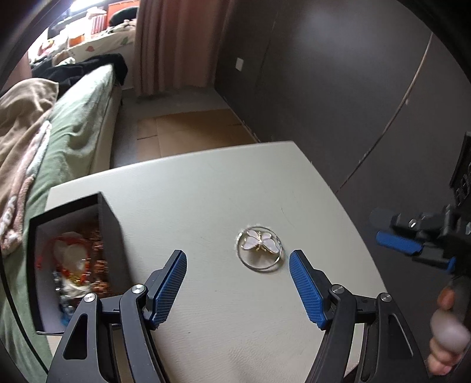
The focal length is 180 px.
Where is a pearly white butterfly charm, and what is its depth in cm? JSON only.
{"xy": [255, 239], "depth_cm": 19.6}
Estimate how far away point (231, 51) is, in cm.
97.0
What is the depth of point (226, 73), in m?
1.132
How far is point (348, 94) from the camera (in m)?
0.440
